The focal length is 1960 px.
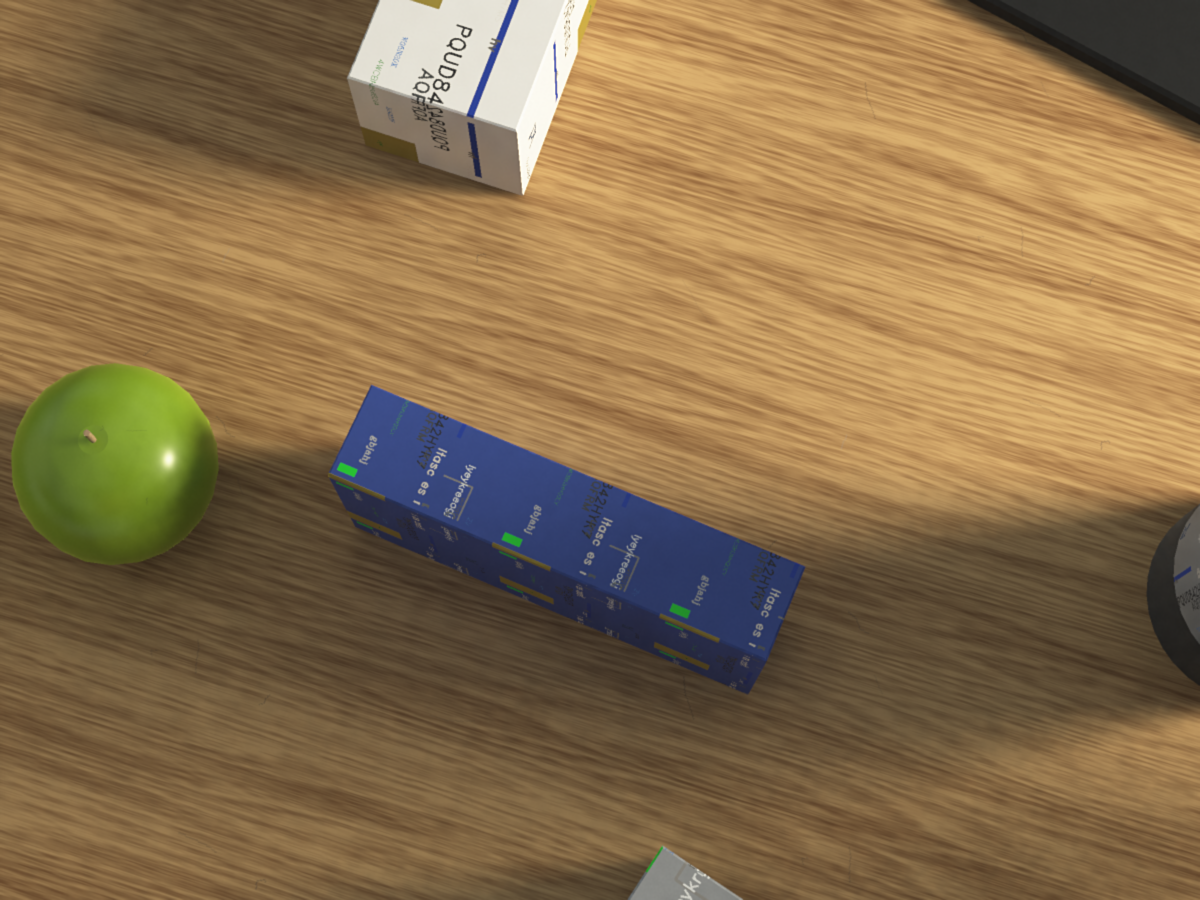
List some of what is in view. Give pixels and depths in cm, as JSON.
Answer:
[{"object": "box", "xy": [563, 539], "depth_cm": 73.1}]

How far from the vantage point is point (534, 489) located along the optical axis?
2.416 ft

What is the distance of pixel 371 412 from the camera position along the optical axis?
744mm

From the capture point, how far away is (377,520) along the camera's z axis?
78.6cm

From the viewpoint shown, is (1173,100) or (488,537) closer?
(488,537)

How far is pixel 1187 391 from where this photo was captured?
84.2 centimetres

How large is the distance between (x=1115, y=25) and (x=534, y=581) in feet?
1.202

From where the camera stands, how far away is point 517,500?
735 mm

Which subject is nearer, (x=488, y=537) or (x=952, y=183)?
(x=488, y=537)

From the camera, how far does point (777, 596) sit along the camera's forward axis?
0.726 metres

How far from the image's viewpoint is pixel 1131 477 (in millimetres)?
832

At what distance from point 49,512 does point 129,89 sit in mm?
218

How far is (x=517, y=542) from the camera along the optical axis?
2.399ft

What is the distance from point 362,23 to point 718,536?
31.1cm

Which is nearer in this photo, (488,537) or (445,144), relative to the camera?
(488,537)

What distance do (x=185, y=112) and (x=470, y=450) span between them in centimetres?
24.3

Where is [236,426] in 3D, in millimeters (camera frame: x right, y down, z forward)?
(-155, -10, 836)

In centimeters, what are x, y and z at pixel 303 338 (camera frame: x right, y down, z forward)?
(-12.8, -4.8, 84.7)
